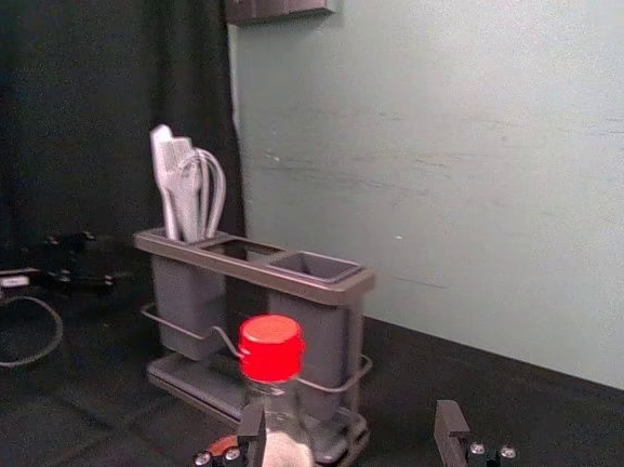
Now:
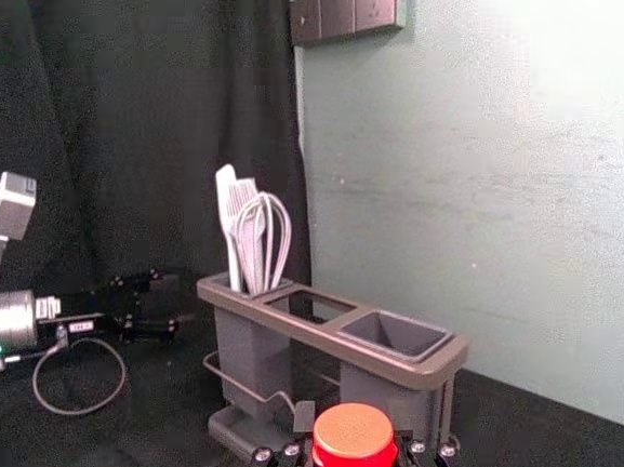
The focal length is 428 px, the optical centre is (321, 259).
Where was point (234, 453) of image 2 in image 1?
[175, 396]
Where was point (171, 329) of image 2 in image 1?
[108, 283]
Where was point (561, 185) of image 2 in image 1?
[471, 163]
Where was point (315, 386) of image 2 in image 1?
hidden
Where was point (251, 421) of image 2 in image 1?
[190, 366]
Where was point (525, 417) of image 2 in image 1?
[433, 356]
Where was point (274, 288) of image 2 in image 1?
[209, 237]
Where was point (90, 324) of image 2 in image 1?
[23, 279]
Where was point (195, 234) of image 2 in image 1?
[128, 208]
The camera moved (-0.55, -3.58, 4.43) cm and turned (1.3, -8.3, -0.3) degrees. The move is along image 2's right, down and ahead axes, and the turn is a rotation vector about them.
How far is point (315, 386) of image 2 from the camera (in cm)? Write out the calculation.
In image 1: hidden, so can't triangulate
Estimated depth ≈ 52.3 cm
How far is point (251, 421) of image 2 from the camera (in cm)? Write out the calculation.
In image 1: (190, 366)
Lens distortion: small
Without the rotation = (190, 366) rotated by (-1.3, 8.3, 0.3) degrees = (254, 372)
Disparity in y = 372 − 421 = -49 px
Pixels from centre = 372 − 259 = 113 px
Depth = (focal length × move down − pixels from centre × move ahead) / disparity = (428 × (-3.58) − 113 × 4.43) / (-49) = (-1532.24 − 500.59) / (-49) = -2032.83 / (-49) = 41.5 cm
